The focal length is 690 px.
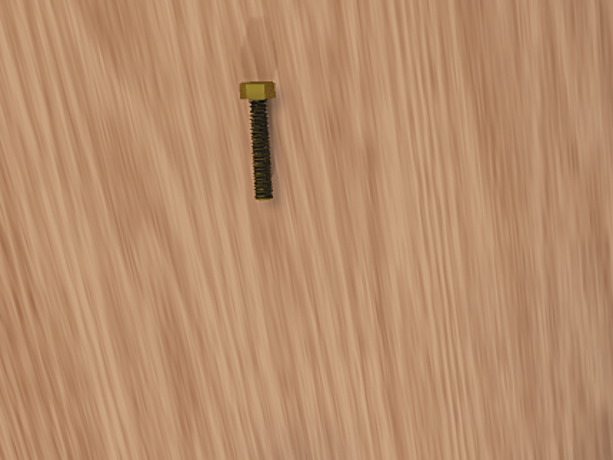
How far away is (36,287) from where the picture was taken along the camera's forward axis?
0.642ft

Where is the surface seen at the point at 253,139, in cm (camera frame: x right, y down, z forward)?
(-1.3, -2.3, 17.7)

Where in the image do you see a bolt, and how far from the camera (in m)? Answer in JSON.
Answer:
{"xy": [260, 135], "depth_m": 0.176}

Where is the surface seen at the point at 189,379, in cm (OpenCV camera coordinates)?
(-3.3, 4.3, 19.9)

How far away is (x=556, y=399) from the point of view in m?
0.194

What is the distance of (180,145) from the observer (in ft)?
0.603

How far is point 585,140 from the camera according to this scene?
0.177m

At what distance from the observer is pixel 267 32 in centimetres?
17.6

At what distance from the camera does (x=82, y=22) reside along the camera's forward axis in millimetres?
178

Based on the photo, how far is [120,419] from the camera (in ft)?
0.668

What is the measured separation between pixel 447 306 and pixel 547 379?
0.037 m

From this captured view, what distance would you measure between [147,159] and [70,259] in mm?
36

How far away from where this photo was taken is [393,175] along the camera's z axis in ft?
0.597
